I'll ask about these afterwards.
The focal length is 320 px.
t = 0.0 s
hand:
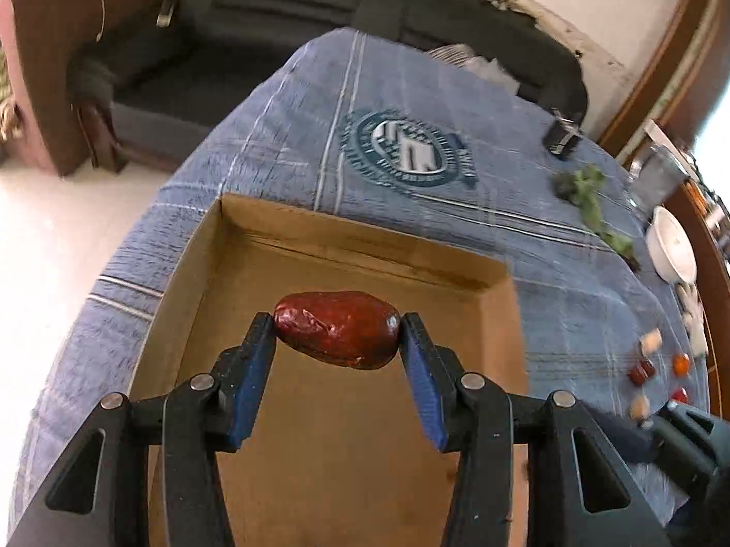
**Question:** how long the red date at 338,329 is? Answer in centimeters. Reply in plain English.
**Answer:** It comes to about 4.4 centimetres.

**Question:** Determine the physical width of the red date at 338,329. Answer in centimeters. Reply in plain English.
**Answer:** I'd estimate 2.6 centimetres.

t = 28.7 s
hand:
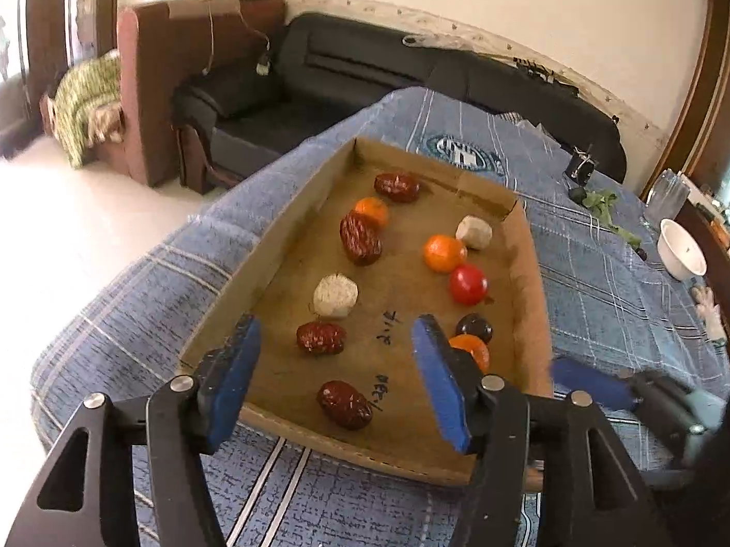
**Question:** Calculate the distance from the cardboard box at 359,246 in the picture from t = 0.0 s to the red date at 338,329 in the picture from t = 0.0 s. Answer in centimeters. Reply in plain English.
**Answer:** Just about 10.4 centimetres.

